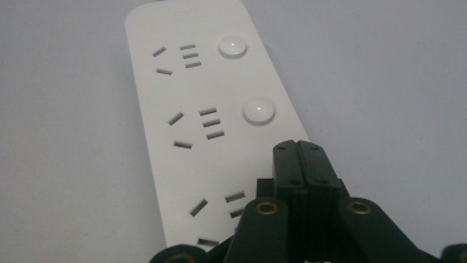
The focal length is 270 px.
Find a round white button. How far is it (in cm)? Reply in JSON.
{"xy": [258, 107], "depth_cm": 12.4}
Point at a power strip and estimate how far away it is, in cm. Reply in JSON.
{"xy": [219, 115], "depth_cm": 12.3}
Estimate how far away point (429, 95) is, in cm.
18.0
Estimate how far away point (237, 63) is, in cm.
13.8
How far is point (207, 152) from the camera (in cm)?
11.3
